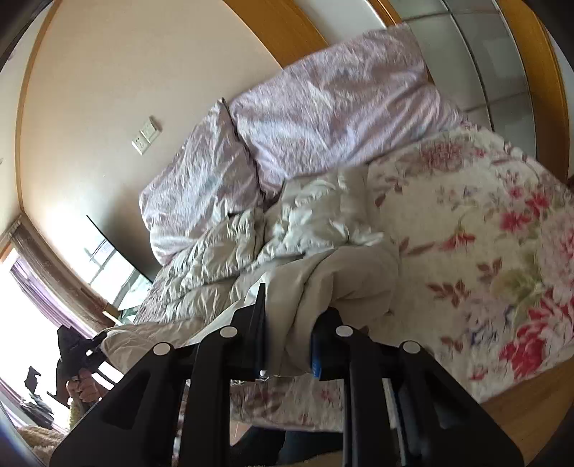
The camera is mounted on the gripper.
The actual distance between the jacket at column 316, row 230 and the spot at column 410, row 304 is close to 15.5 cm.
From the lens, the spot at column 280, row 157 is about 54.8 cm away.
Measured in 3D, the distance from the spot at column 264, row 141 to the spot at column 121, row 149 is 75.9 cm.
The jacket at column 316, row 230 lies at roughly 29.5 cm from the camera.
